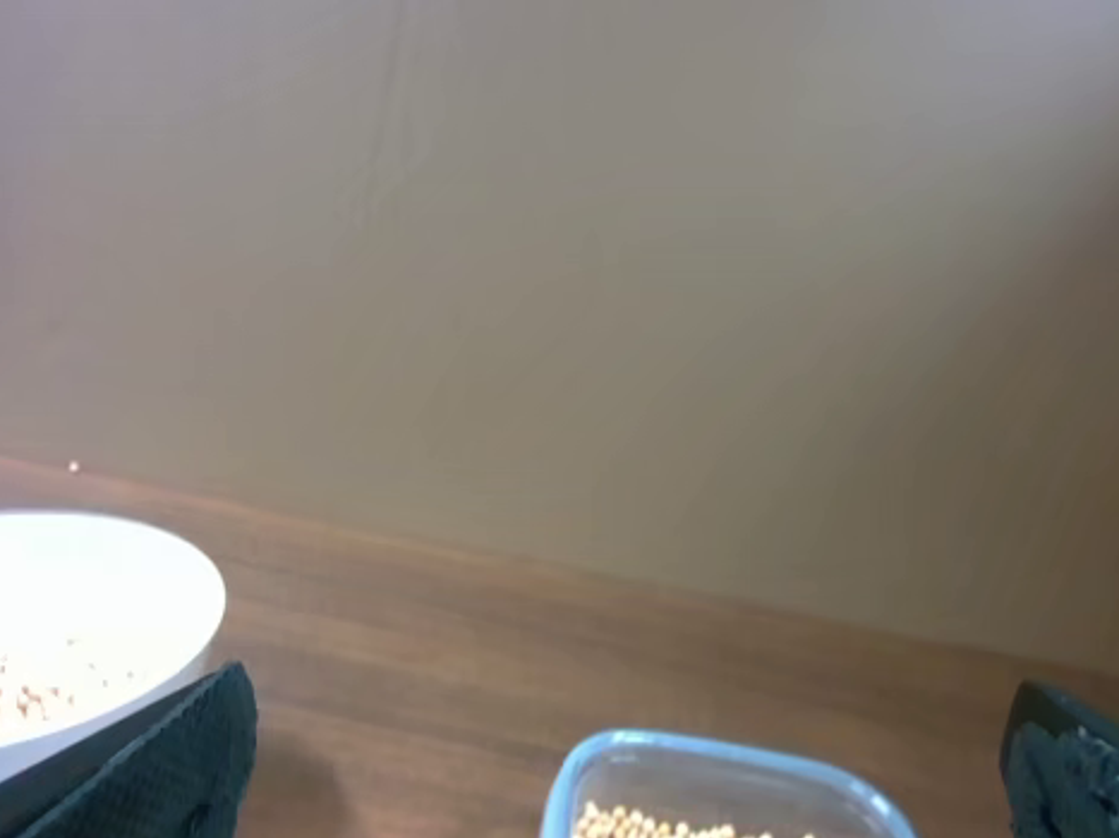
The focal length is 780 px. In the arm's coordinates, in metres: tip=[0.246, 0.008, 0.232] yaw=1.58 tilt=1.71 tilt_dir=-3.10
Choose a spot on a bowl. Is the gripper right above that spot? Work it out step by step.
Bowl: pixel (700, 781)
Where the gripper would land: below the image
Offset right in the image ≈ 0.073 m
Offset up in the image ≈ 0.224 m
Image right, in the arm's axes = (cos(yaw), sin(yaw)) = (cos(1.58), sin(1.58)) = (-0.009, 1.000)
Image up, in the arm's axes = (-sin(yaw), cos(yaw)) = (-1.000, -0.009)
Move = offset right × image right + offset up × image up = 0.073 × (-0.009, 1.000) + 0.224 × (-1.000, -0.009) = (-0.225, 0.071) m
New position = tip + move = (0.246, 0.008) + (-0.225, 0.071) = (0.021, 0.079) m
Length of the move = √((-0.225)² + 0.071²) = 0.236 m
Lined up (within 0.02 m)? 0.236 ≥ 0.02, so no
